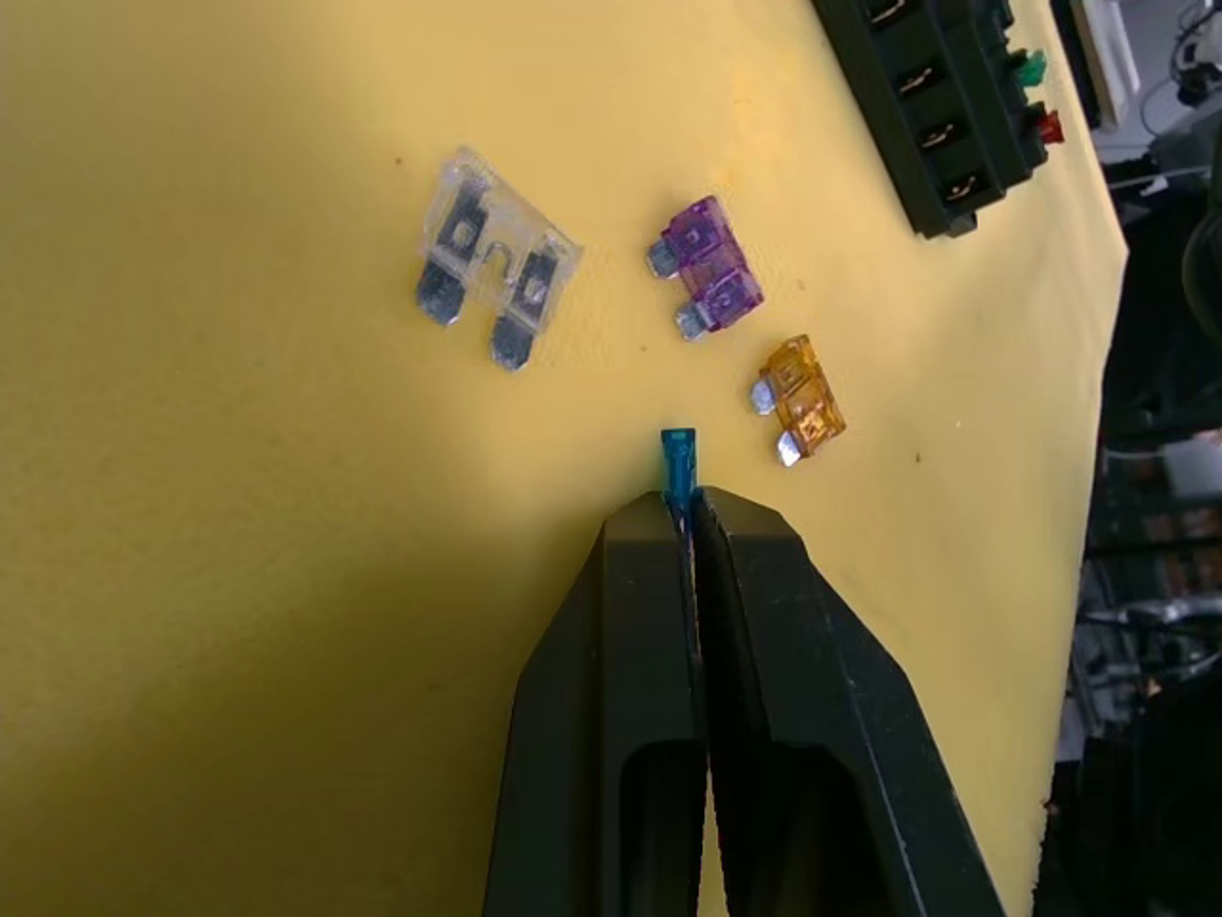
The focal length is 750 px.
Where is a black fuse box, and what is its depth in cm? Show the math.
Location: (936, 75)
Edge pixels: (869, 125), (1028, 55)
Size in pixels = sqrt((1028 - 869)^2 + (125 - 55)^2) = 174 px
Real size: about 4.4 cm
Depth = focal length * real size / size in pixels = 750 * 4.4 / 174 = 19.0 cm
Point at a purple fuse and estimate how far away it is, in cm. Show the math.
Location: (697, 249)
Edge pixels: (675, 216), (727, 325)
Size in pixels = sqrt((727 - 675)^2 + (325 - 216)^2) = 121 px
Real size: about 1.9 cm
Depth = focal length * real size / size in pixels = 750 * 1.9 / 121 = 11.8 cm
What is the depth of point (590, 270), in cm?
10.4
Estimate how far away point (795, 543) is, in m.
0.079
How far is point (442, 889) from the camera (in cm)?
7.1
